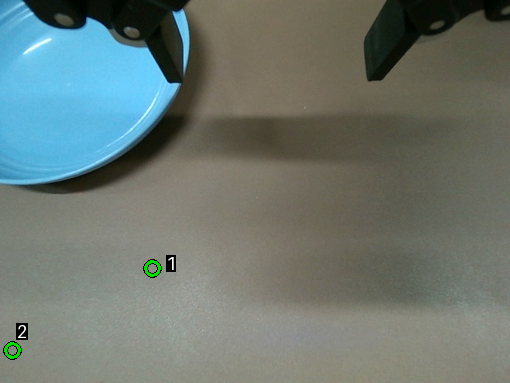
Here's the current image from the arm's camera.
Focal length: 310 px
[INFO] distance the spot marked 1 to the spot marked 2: 9.2 cm
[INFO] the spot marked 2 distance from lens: 18.2 cm
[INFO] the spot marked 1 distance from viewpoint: 19.3 cm
